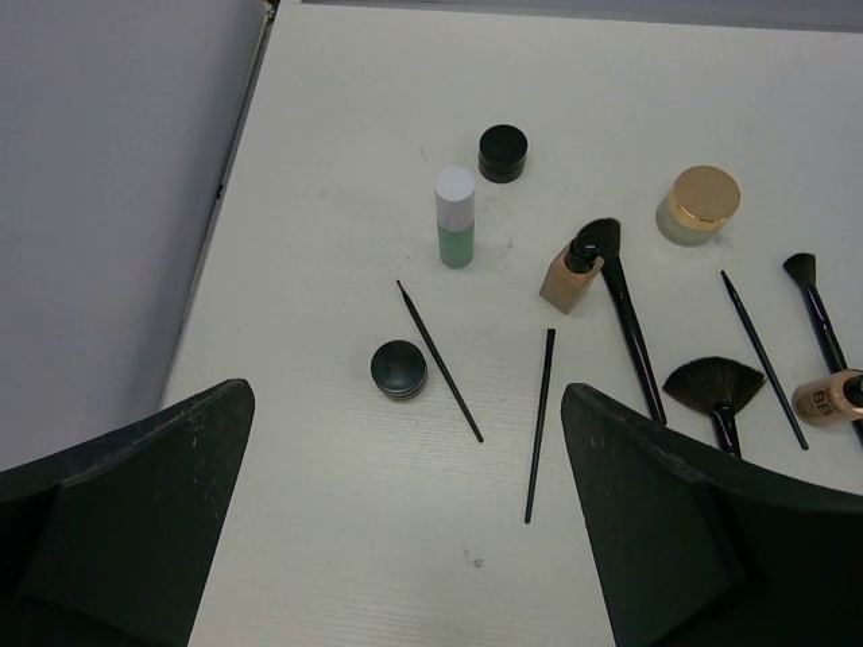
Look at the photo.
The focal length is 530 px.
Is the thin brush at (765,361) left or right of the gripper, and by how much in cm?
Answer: 28.9 cm right
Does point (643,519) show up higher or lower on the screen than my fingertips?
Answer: lower
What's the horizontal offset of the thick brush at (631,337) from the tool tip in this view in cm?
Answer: 17.9 cm right
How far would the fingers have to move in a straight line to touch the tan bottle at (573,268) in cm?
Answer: 28.2 cm
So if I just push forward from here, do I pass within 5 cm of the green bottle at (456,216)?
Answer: no
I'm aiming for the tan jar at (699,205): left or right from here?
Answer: right
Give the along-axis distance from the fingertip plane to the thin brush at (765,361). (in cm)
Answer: 17.8 cm
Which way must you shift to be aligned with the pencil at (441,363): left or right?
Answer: right
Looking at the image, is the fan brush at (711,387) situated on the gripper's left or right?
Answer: right
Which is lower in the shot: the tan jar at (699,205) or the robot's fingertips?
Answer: the robot's fingertips
